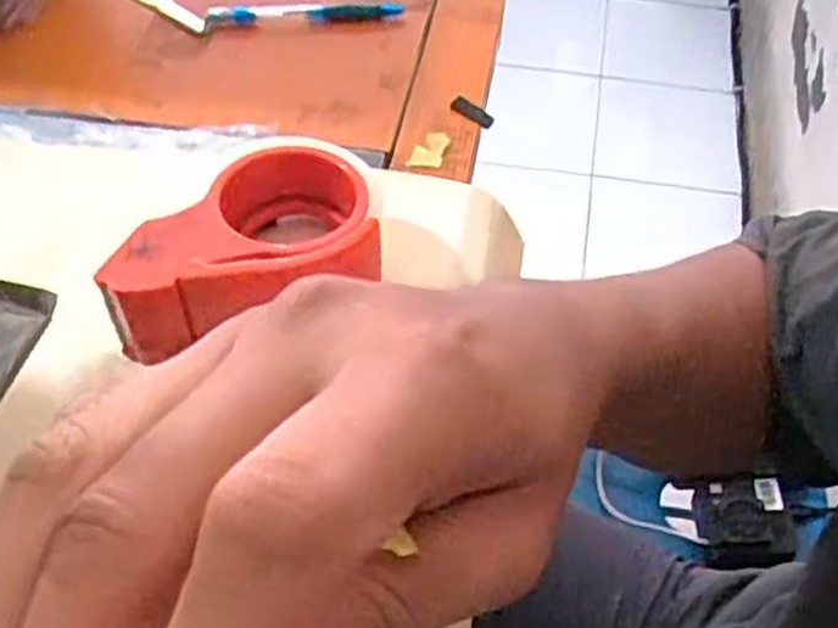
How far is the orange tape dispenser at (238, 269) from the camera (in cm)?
47.8
